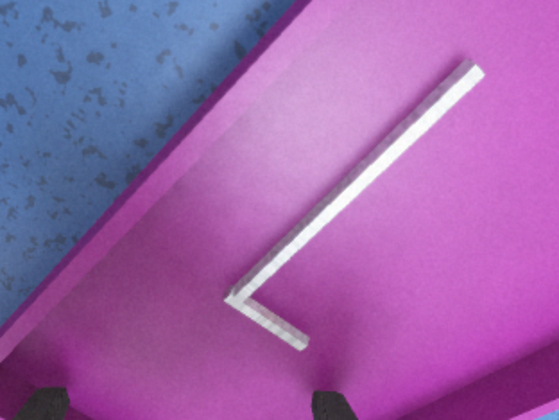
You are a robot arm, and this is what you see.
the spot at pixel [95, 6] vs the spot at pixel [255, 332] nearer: The spot at pixel [95, 6]
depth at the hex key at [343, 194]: 8.1 centimetres
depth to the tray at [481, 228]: 9.1 centimetres
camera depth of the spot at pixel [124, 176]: 8.3 centimetres
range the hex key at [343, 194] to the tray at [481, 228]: 3.0 centimetres
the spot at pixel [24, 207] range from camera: 8.3 centimetres
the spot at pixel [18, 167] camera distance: 8.0 centimetres
